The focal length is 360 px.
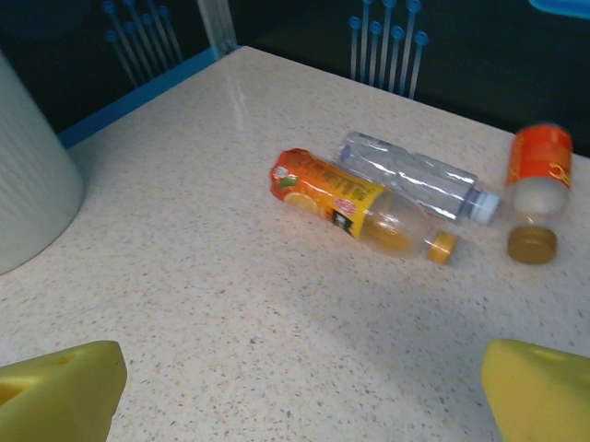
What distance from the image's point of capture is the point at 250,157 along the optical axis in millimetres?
503

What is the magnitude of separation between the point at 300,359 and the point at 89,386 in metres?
0.26

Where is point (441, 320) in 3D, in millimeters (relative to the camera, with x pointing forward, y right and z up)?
(328, 132, -88)

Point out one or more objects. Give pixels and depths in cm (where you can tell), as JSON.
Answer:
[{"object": "orange-labelled bottle", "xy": [539, 180], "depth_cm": 35.0}, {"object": "clear bottle", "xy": [410, 176]}, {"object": "orange-juice bottle", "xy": [336, 197], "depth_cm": 36.3}]

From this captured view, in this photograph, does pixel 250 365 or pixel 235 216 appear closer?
pixel 250 365

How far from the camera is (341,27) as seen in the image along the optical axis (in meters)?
0.57

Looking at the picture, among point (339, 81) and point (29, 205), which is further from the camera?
point (339, 81)

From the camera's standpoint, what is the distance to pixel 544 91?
17.15 inches

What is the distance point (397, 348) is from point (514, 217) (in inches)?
8.00

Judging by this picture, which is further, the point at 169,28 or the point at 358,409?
the point at 169,28

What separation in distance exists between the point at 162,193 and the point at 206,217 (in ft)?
0.27

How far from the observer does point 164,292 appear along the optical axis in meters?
0.38

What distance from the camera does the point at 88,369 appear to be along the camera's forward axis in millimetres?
79

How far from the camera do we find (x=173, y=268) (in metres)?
0.40

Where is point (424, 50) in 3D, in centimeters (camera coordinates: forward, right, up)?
(50.3, 18.0, 24.5)

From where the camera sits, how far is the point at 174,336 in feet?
1.13

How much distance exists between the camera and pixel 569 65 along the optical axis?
0.40m

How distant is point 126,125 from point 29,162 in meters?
0.22
